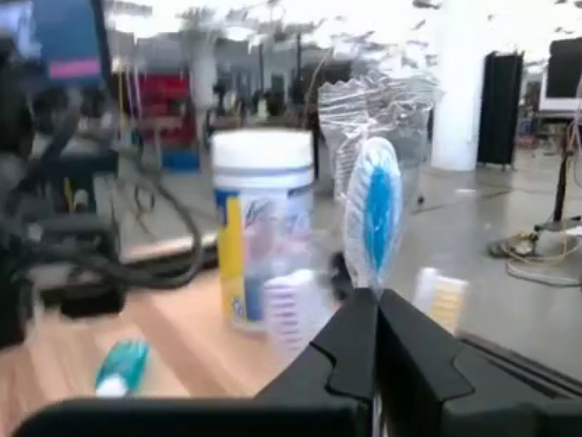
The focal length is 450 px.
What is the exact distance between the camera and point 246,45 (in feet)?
19.507

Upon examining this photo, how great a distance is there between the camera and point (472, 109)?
5606 mm

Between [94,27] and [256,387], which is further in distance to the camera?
[94,27]

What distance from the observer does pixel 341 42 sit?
579.4 centimetres

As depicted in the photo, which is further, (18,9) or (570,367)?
(570,367)

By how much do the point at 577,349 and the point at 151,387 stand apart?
225.6 centimetres

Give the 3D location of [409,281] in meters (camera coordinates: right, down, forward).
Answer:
(0.795, 0.419, 2.963)

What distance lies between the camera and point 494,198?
496.4 cm

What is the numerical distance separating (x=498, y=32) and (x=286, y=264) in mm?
5924

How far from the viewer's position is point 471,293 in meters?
2.712

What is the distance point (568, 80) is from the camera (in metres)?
3.284

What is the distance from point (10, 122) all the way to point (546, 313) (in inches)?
107.56

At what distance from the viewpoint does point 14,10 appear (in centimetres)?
92.0

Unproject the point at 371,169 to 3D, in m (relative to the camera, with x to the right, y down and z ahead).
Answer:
(0.019, -0.012, 0.107)

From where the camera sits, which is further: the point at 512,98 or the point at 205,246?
the point at 512,98

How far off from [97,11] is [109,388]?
735mm

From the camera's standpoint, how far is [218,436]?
0.036m

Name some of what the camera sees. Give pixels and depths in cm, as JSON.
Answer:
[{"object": "wrapped blue-bristled toothbrush", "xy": [371, 256], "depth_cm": 10.4}]
